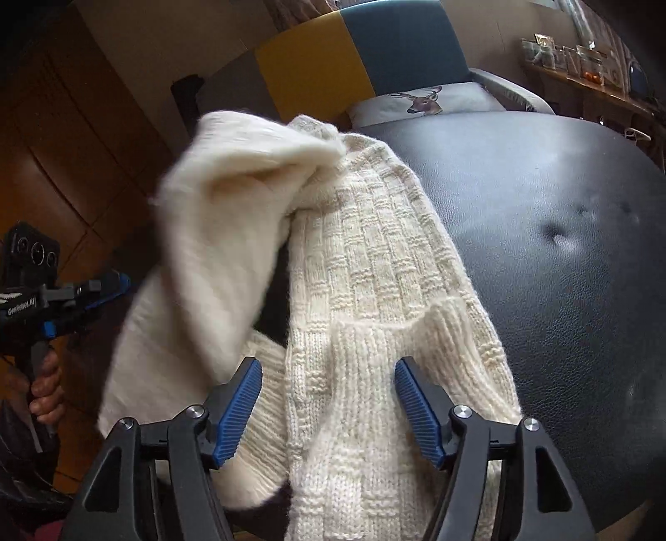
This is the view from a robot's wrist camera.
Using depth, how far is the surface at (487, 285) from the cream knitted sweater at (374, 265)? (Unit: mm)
The surface at (487, 285) and the cream knitted sweater at (374, 265) are 81 mm apart.
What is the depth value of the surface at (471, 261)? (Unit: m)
Looking through the camera, the surface at (471, 261) is about 0.163 m away.
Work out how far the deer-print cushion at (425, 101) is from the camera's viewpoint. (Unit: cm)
Looking through the camera, the deer-print cushion at (425, 101) is about 56.0 cm away.
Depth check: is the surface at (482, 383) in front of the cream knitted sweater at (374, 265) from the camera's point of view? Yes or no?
Yes
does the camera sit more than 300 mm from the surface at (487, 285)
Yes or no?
No
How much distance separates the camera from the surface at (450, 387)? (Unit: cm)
From the viewpoint of this photo, the surface at (450, 387) is 10.3 cm away.
